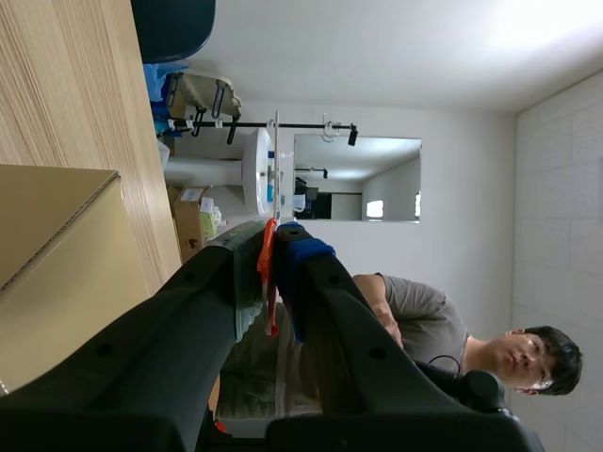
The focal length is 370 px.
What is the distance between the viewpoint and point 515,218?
2383 millimetres

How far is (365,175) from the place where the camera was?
267.6 cm

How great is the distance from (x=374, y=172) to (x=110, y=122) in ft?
7.984

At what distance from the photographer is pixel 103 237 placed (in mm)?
159

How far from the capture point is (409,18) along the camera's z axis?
1438 millimetres

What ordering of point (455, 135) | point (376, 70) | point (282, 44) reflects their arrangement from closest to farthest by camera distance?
point (282, 44) < point (376, 70) < point (455, 135)

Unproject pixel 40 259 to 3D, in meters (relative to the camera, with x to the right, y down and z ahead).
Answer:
(-0.088, 0.012, 0.121)

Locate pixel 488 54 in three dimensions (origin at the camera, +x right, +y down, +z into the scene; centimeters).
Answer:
(83.2, -77.9, 167.2)

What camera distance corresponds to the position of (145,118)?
0.452 m

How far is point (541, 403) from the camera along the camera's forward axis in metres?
2.102

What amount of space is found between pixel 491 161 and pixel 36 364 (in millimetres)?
2654

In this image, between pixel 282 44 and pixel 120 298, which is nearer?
pixel 120 298

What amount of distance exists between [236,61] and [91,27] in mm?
1634

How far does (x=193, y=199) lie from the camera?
2.010 metres

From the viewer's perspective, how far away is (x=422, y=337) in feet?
3.017

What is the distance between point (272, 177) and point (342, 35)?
40.97 inches

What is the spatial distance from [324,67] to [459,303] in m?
1.694

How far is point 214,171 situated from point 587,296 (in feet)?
6.897

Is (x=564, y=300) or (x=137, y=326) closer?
(x=137, y=326)

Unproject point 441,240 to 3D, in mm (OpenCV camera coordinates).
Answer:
(878, 110, 2411)

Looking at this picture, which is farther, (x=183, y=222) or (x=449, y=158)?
(x=449, y=158)

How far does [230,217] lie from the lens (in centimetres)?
232.0

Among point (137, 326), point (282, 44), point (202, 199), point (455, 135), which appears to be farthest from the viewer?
point (455, 135)
